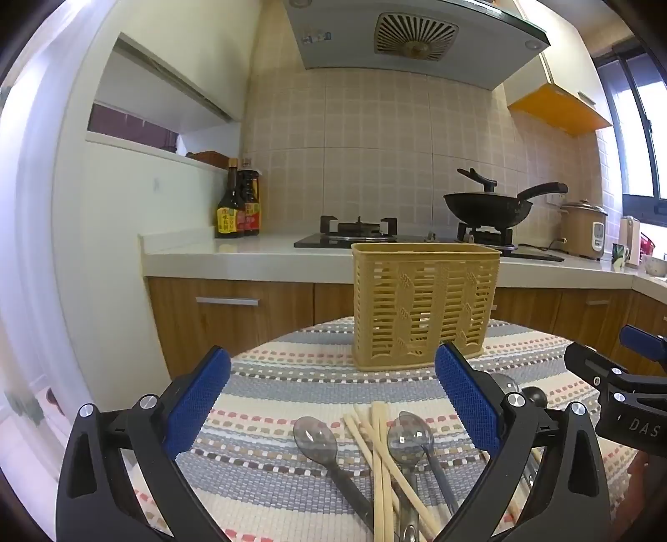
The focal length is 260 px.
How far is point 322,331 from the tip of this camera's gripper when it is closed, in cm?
31.8

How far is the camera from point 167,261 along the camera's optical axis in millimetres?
440

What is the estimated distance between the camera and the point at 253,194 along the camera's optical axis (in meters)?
0.851

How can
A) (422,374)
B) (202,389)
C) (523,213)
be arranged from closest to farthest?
(202,389) → (422,374) → (523,213)

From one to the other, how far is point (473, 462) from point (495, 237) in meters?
0.705

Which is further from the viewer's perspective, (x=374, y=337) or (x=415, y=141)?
(x=415, y=141)

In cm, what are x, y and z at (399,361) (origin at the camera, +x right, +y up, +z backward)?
(8.7, -11.1, -31.5)

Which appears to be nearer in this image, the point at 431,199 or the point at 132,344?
the point at 132,344

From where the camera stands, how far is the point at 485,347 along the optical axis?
1.152 ft

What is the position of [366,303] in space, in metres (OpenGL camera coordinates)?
(0.038, -0.031, -0.291)

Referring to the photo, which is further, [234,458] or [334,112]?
[334,112]

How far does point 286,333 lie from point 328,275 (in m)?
0.130

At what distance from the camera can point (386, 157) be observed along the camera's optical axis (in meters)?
0.907

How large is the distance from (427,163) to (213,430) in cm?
105.5

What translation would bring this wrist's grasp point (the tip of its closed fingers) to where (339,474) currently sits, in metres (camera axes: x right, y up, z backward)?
(0.006, -0.127, -0.034)

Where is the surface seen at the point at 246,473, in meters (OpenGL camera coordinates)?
(-0.076, -0.173, -0.167)

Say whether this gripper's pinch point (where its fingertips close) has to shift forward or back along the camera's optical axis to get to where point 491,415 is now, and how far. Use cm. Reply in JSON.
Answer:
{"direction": "back", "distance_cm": 7.1}

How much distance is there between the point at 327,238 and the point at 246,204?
0.334 metres

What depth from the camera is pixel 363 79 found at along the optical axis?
2.702ft

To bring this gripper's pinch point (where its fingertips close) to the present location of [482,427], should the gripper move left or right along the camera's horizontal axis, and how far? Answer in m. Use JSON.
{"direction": "right", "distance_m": 0.048}

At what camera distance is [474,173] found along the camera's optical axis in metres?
0.622

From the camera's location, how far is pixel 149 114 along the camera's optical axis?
0.597 metres

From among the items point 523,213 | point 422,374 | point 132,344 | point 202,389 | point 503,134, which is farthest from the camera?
point 503,134

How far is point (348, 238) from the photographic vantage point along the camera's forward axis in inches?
26.59

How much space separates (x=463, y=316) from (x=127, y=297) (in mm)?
598

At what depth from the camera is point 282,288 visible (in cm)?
43.0

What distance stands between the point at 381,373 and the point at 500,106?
1276mm
